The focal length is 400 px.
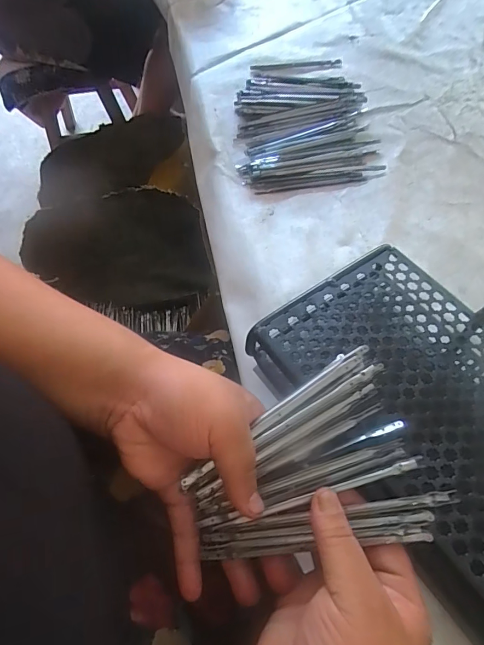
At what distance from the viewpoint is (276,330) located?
0.296 m

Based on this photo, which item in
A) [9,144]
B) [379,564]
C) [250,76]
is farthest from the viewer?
[9,144]

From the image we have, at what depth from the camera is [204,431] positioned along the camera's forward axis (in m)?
0.223

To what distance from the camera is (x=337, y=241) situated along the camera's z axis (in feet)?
1.445

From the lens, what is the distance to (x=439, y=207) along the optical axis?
1.484 ft

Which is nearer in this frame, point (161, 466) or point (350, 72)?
point (161, 466)

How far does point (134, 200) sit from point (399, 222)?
570mm

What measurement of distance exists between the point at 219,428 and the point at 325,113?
1.483 feet

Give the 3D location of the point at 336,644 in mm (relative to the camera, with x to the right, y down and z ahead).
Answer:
(42, 144, 180)

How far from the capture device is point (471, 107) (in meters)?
0.543

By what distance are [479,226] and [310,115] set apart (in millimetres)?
245

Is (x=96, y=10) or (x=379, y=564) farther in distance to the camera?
(x=96, y=10)

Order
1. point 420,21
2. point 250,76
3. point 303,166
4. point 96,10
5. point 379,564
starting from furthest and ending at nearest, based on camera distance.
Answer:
point 96,10 → point 420,21 → point 250,76 → point 303,166 → point 379,564

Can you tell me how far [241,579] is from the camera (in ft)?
0.806

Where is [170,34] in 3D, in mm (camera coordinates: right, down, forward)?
(-122, -493, 690)

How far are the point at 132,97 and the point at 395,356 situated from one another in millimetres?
1300

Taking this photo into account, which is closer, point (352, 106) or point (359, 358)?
point (359, 358)

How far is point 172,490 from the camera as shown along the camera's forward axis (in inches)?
10.02

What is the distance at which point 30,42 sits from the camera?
82.8cm

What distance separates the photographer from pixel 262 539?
0.798 ft

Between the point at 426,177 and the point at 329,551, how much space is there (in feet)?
1.419

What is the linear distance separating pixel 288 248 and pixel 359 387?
0.723 feet

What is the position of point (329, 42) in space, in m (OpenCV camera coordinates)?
(0.132, -0.423, 0.610)
